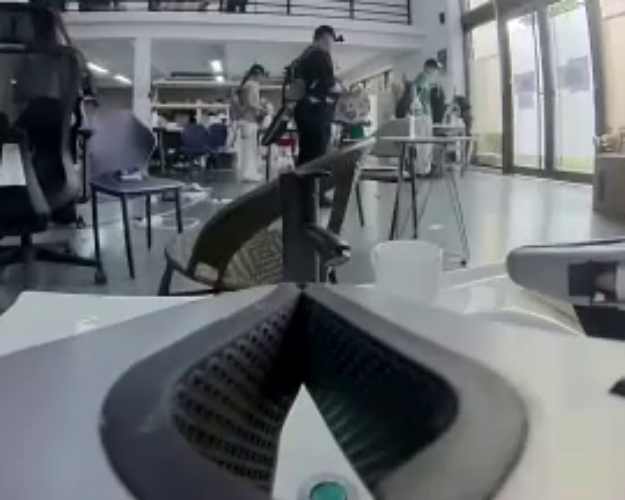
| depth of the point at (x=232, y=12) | 4.87 meters |
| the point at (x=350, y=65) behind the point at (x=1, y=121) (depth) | 4.78 meters |
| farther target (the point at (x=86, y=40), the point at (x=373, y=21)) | The point at (x=373, y=21) |
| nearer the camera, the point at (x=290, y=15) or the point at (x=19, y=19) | The point at (x=19, y=19) |
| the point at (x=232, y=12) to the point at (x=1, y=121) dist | 5.33 meters |
